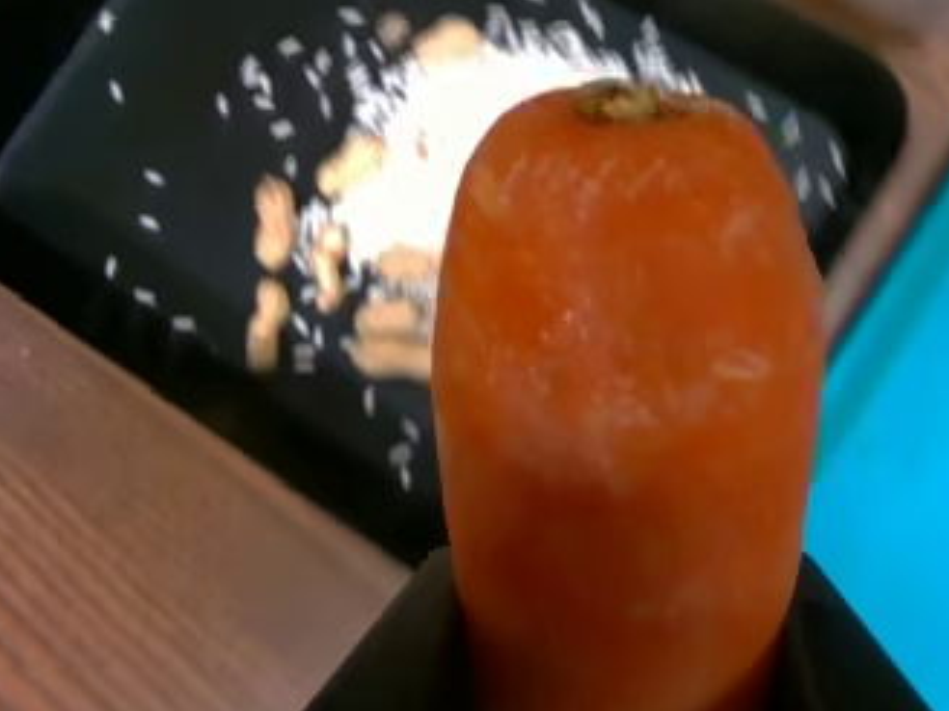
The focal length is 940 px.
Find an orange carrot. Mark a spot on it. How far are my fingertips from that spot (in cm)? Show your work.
Where the fingertips would meet: at (606, 598), depth ≈ 9.5 cm
Orange carrot: at (620, 394), depth ≈ 6.7 cm
Forward = object depth - fingertip depth = 6.7 - 9.5 = -2.8 cm
Right of the fingertips ≈ 0.1 cm
Down from the fingertips ≈ -2.5 cm
Distance = √(forward² + right² + down²) = √((-2.8)² + 0.1² + (-2.5)²) = 3.8 cm
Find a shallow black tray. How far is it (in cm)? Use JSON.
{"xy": [10, 65], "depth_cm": 30.8}
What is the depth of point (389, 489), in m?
0.29
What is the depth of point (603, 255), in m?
0.07
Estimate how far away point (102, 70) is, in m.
0.32
